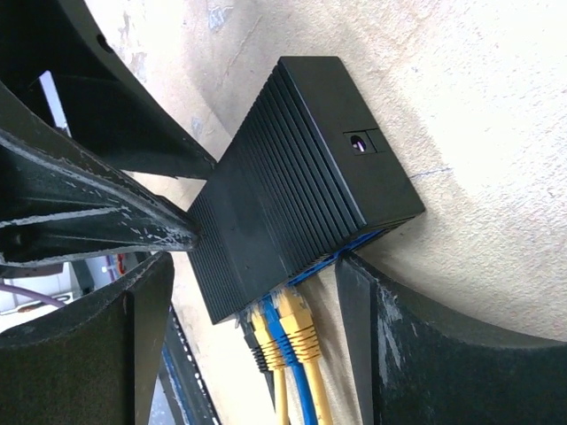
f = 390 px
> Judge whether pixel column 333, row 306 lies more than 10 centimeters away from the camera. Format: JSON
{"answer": true}
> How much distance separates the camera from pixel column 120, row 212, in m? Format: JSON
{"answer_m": 0.147}
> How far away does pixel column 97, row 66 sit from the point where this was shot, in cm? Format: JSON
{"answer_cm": 16.2}
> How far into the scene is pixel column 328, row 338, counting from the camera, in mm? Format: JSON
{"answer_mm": 181}
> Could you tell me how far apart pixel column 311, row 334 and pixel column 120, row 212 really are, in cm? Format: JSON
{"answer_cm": 9.7}
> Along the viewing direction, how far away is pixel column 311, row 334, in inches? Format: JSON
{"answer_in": 6.8}
